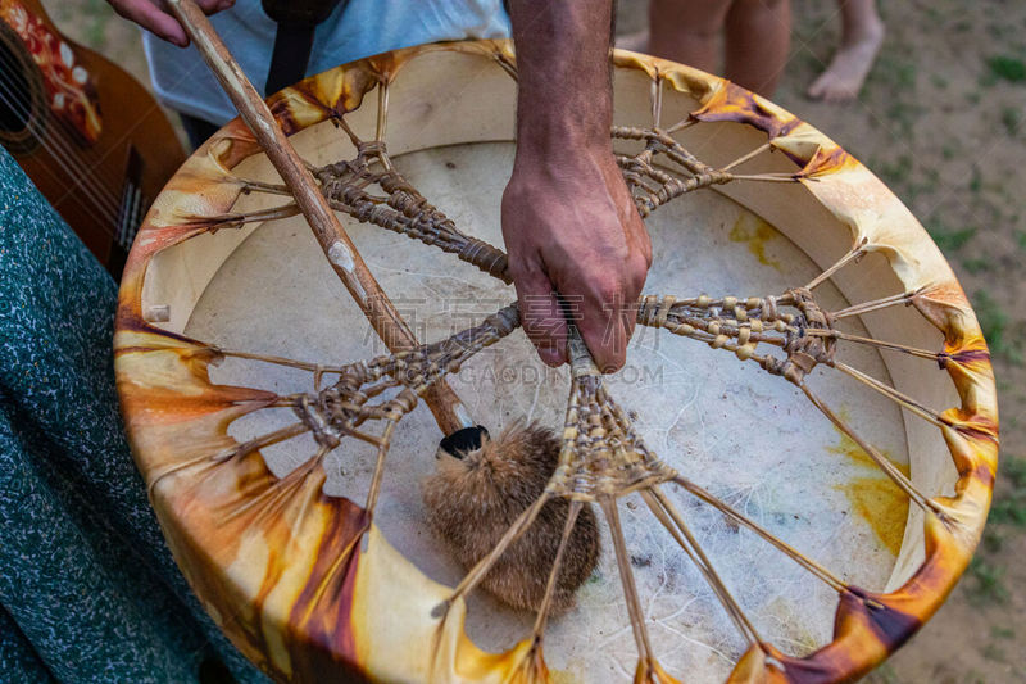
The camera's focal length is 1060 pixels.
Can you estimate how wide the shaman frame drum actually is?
~49.1 cm
